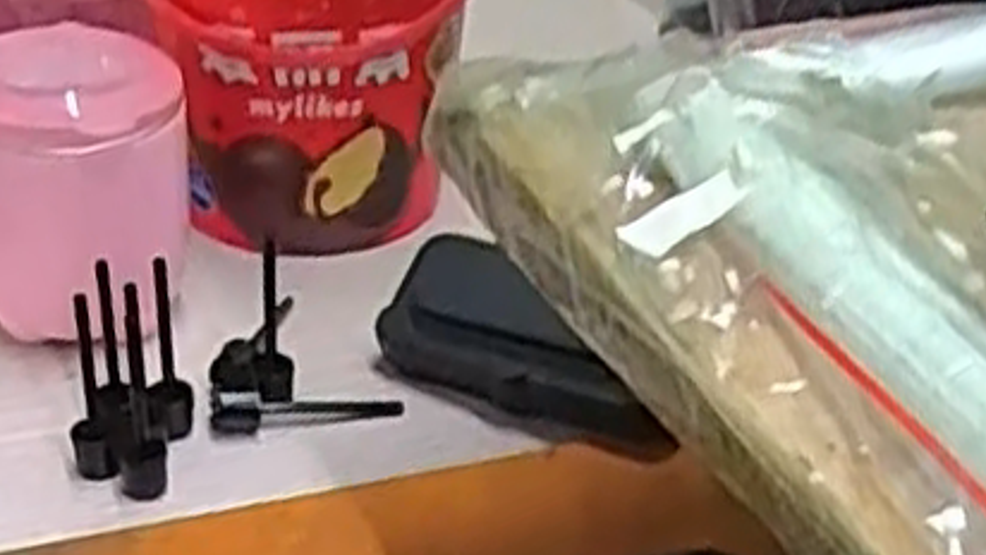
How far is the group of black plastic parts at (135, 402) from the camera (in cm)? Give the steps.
Edge pixels: (153, 260), (150, 501)
Physical span ≈ 7.5 cm
Span in pixels = √((153 − 150)² + (501 − 260)²) = 241 px
Focal length ≈ 1540 px
Depth = focal length × physical span / span in pixels = 1540 × 7.5 / 241 = 47.9 cm
